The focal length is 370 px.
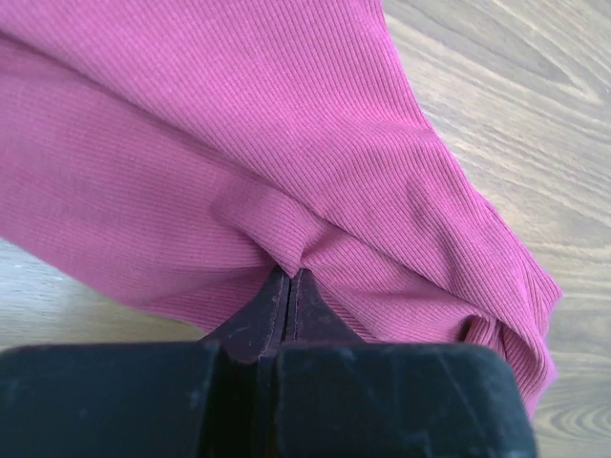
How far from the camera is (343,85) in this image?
13.6cm

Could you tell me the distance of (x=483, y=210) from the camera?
15.3 cm

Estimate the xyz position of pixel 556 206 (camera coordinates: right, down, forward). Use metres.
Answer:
(0.148, -0.017, 0.221)

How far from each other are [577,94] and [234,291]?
0.219m

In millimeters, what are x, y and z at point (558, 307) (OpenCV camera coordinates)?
(162, 47, 239)

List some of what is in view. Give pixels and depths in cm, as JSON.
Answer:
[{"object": "ribbed cloth", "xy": [285, 143], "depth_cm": 12.6}]

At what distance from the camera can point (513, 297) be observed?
0.492ft

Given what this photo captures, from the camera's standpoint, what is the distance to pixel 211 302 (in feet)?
0.464

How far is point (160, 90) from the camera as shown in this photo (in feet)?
0.371

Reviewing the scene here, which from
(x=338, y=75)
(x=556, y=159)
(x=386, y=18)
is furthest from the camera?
(x=556, y=159)

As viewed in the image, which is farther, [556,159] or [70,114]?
[556,159]

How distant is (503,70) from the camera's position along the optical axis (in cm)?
18.7

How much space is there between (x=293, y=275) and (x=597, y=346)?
0.259 metres

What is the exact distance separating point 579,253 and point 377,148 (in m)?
0.185

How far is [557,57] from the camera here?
200mm

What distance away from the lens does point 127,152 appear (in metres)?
0.119

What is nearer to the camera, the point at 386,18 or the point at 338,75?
the point at 338,75

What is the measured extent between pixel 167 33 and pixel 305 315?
0.095 meters
